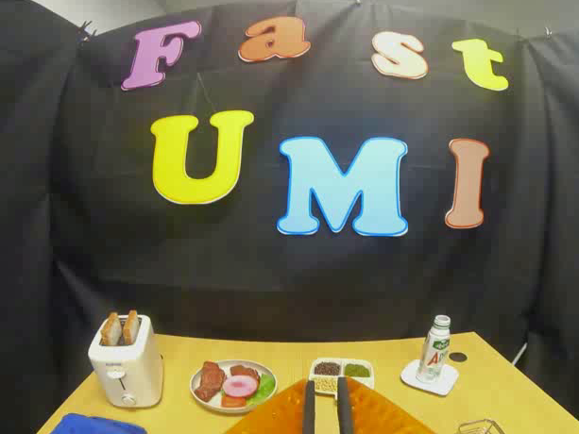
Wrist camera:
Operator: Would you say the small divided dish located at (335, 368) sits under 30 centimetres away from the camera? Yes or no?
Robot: No
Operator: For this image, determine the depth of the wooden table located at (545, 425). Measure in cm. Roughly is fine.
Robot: 32 centimetres
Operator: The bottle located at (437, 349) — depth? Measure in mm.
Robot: 576 millimetres
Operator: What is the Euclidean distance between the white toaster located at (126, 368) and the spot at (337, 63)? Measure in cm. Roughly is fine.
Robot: 100 centimetres
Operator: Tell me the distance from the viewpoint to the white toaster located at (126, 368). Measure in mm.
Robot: 421 millimetres
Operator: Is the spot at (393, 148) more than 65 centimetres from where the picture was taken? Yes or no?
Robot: Yes
